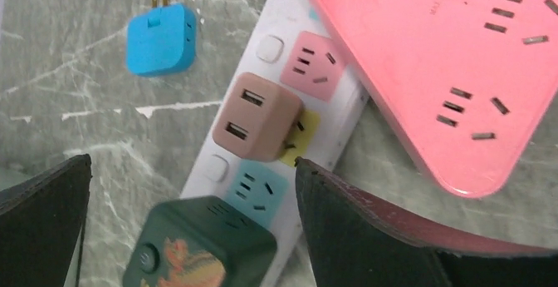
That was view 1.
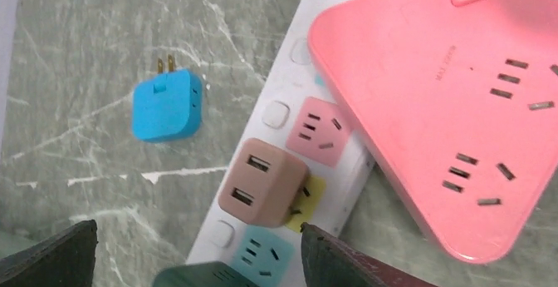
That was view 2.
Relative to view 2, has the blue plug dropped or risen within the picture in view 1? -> Risen.
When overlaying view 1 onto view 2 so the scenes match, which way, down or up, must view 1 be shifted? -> Down.
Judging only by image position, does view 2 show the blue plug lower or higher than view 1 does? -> Lower.
